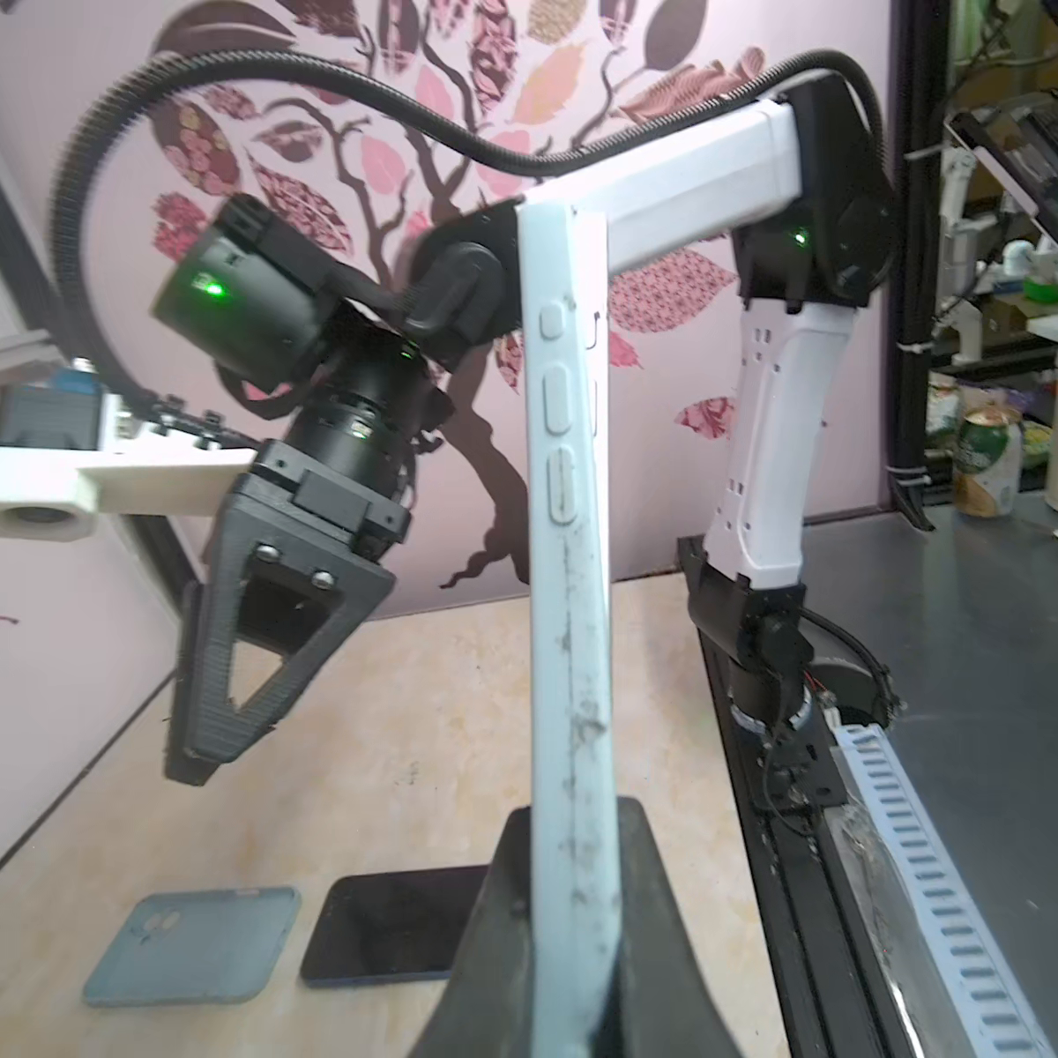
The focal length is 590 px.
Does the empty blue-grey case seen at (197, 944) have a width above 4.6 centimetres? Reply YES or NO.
YES
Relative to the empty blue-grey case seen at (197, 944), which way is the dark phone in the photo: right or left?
right
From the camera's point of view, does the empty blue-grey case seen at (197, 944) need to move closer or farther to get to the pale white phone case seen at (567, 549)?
closer
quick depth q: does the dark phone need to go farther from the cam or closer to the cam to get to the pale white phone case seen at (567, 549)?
closer
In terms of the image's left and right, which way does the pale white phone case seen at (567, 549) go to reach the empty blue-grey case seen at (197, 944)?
left
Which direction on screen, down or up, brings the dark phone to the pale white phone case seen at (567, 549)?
up
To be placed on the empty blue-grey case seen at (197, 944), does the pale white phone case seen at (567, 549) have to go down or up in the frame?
down
